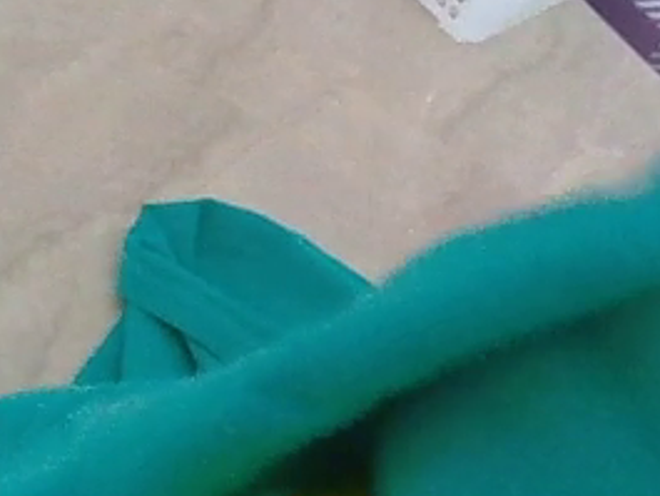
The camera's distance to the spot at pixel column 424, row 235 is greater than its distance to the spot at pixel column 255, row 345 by 0.089 m.
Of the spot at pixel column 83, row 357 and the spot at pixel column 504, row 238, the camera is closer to the spot at pixel column 504, row 238.
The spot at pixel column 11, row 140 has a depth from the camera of 0.421 m.
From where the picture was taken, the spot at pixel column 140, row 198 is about 0.430 m away.
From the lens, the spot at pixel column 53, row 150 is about 0.427 m away.
